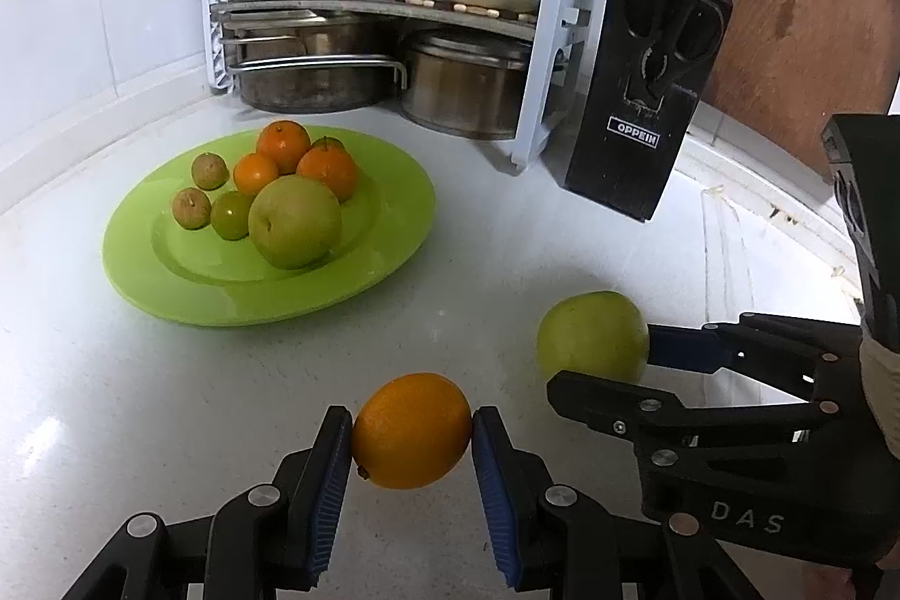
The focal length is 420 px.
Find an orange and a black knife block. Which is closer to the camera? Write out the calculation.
Orange: pixel (410, 433), depth: about 10.7 cm
Black knife block: pixel (663, 28), depth: about 19.3 cm
Depths: 10.7 < 19.3
Closer: orange
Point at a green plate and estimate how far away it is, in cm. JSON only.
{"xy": [191, 277], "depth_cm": 20.8}
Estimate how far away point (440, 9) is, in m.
0.26
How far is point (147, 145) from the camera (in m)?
0.35
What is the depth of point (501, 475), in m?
0.08
